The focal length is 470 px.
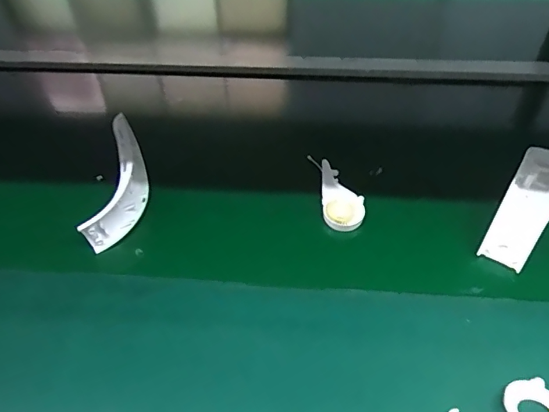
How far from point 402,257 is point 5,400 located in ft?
1.31

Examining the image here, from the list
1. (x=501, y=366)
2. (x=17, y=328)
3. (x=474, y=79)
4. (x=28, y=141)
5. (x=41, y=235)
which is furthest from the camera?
(x=28, y=141)

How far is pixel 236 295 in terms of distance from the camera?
1.446ft

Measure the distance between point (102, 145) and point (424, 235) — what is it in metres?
1.31

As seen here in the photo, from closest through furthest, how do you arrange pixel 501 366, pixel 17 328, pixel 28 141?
pixel 501 366 → pixel 17 328 → pixel 28 141

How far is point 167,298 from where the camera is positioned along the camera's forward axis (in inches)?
17.43

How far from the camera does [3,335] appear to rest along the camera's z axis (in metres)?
0.43

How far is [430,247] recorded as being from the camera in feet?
1.65

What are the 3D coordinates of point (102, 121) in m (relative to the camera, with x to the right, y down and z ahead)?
(-0.560, -0.275, 1.512)

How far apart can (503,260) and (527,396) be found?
0.14 metres

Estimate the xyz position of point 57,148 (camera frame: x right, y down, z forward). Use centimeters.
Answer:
(-73.6, -19.4, 157.7)

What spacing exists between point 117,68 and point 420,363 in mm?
634

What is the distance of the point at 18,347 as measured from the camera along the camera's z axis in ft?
1.39

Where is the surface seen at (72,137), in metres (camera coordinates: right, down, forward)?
(-0.662, -0.224, 1.524)

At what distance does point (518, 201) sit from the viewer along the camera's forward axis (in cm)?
47.2

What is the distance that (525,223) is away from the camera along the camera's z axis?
0.47m

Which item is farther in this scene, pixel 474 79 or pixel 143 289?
pixel 474 79

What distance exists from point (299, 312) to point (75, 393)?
0.20 meters

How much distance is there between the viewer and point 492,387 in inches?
14.74

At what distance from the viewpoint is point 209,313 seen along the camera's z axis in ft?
1.41

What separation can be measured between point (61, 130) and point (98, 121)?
12.4cm
